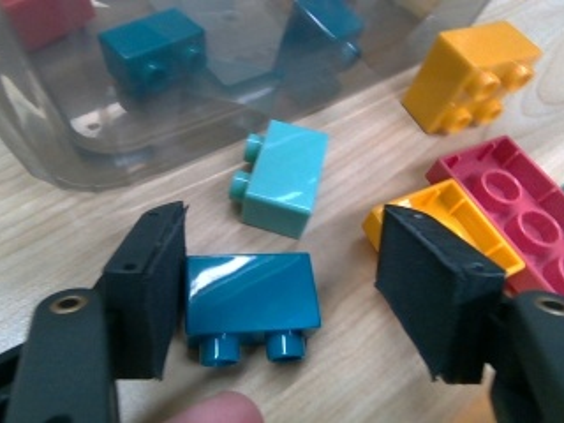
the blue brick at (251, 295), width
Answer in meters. around 0.030 m
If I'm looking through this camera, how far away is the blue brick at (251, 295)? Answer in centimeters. around 9.5 cm
